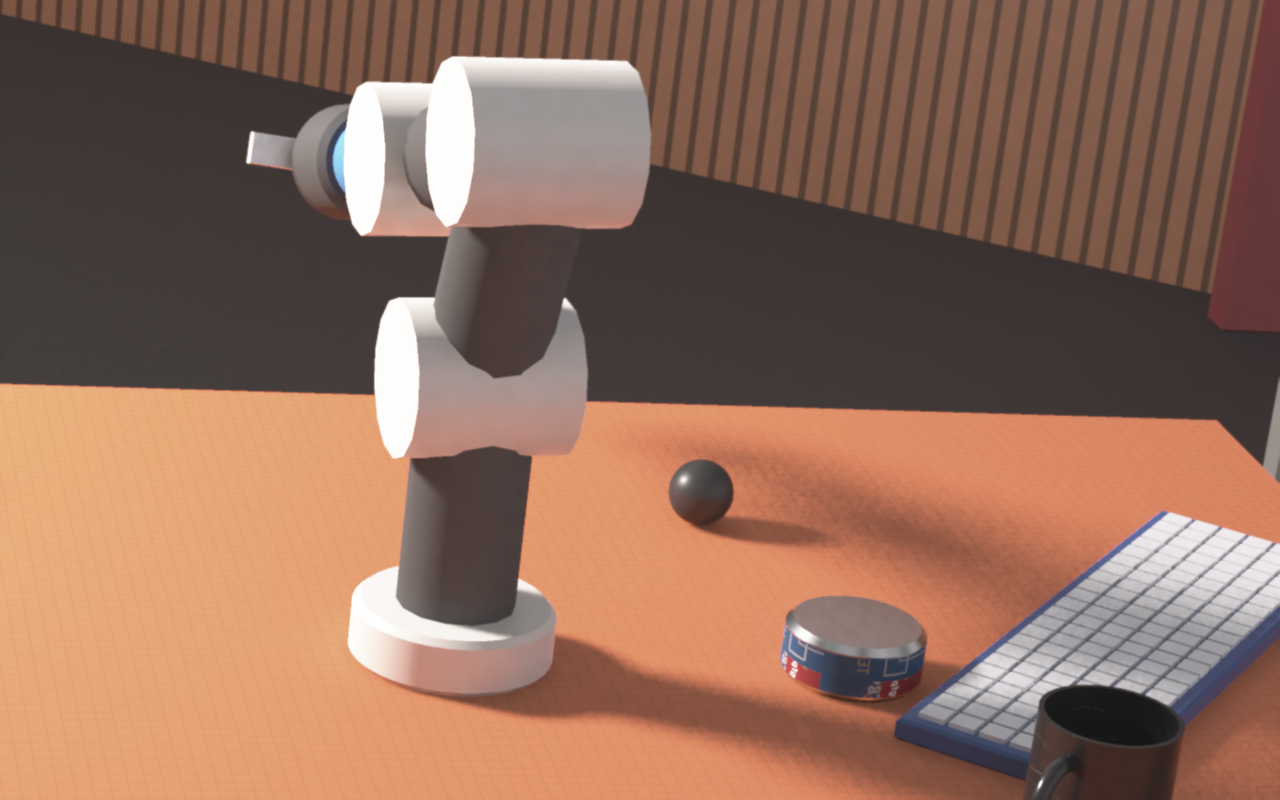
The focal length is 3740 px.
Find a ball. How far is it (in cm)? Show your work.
Location: (701, 492)
Endpoints: (668, 492), (733, 492)
Apparent size = 733 - 668 = 65 px
Real size ≈ 4.2 cm
Distance = focal length * real size / apparent size = 3740 * 4.2 / 65 = 241.7 cm
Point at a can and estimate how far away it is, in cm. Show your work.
Location: (853, 649)
Endpoints: (783, 639), (923, 659)
Apparent size = sqrt((923 - 783)^2 + (659 - 639)^2) = 141 px
Real size ≈ 8.3 cm
Distance = focal length * real size / apparent size = 3740 * 8.3 / 141 = 220.2 cm
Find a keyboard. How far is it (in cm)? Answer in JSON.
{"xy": [1115, 631], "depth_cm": 229.7}
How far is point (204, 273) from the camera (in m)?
5.238
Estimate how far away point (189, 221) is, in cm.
544.9
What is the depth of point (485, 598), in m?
2.144
